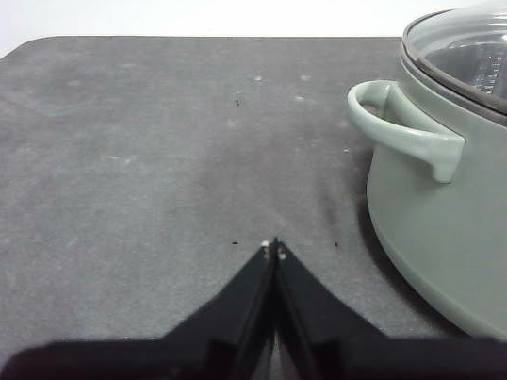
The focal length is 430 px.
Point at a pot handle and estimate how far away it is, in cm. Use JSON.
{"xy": [433, 143], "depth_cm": 19.3}
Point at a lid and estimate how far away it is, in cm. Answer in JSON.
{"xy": [499, 52], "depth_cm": 31.9}
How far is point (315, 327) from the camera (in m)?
0.08
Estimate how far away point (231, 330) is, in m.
0.08
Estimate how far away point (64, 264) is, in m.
0.28
